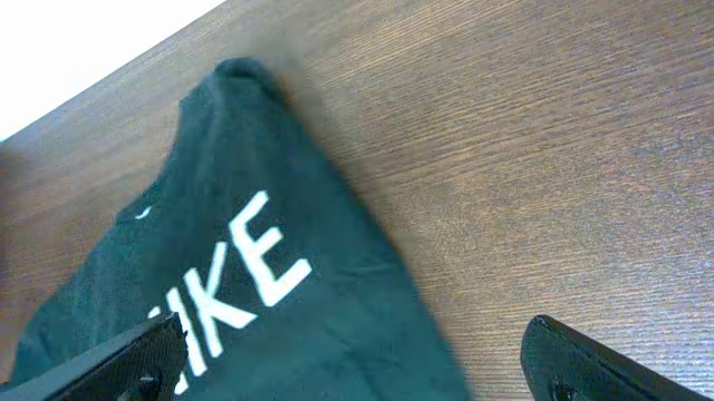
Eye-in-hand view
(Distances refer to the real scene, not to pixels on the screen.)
The spot at pixel column 357, row 375 and the spot at pixel column 591, row 325 sit about 15.0 cm from each other.
In this image, the depth of the spot at pixel column 95, row 89 is roughly 48.6 cm.
The camera depth at the spot at pixel column 39, row 160 is 52.6 cm.
Weighing the spot at pixel column 357, row 375 against the spot at pixel column 638, row 65 for camera distance, the nearer is the spot at pixel column 638, row 65.
Ranking the spot at pixel column 234, row 273 and the spot at pixel column 116, row 323 by depth, the farther comes out as the spot at pixel column 116, row 323.
The estimated depth of the spot at pixel column 591, row 325 from the camera is 19.8 cm.
